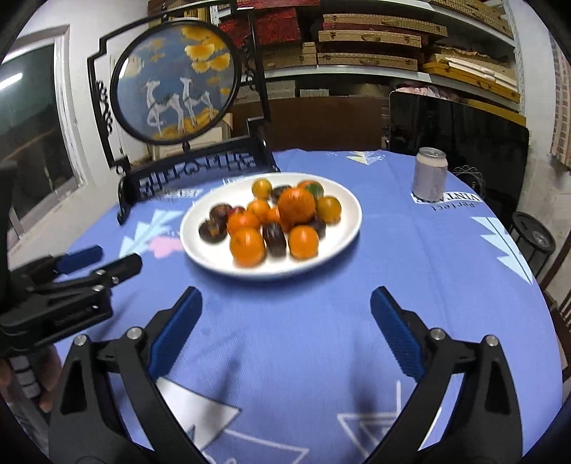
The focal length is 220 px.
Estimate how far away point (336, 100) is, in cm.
95.9
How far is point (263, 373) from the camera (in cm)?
15.5
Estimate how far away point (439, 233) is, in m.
0.268
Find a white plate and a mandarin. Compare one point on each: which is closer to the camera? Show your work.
White plate: pixel (217, 258), depth ~ 26.8 cm
Mandarin: pixel (246, 242), depth ~ 23.8 cm
Comparison: 23.8 < 26.8
Answer: mandarin
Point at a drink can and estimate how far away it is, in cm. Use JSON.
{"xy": [431, 168], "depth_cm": 30.7}
